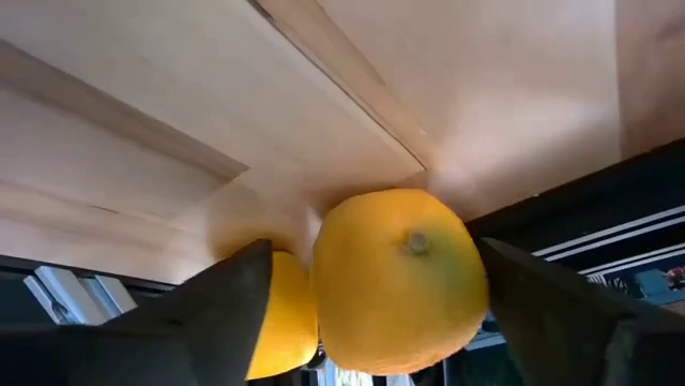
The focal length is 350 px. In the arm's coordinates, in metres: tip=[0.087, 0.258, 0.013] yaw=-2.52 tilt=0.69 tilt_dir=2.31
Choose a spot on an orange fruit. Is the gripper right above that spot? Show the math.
Orange fruit: pixel (396, 280)
Where the gripper would land: (383, 253)
Error right in the picture ≈ 0.000 m
Error up in the picture ≈ 0.014 m (measured parallel to the ground, though from here the point appears below the landing spot)
Picture right, in the arm's axes = (cos(yaw), sin(yaw)) = (cos(-2.52), sin(-2.52)) = (-0.813, -0.582)
Picture up, in the arm's axes = (-sin(yaw), cos(yaw)) = (0.582, -0.813)
Move = error right × picture right + error up × picture up = 0.000 × (-0.813, -0.582) + 0.014 × (0.582, -0.813) = (0.008, -0.011) m
Target = tip + move = (0.087, 0.258) + (0.008, -0.011) = (0.095, 0.247) m
Length of the move = √(0.008² + (-0.011)²) = 0.014 m
Lined up (within 0.02 m)? 0.014 < 0.02, so yes
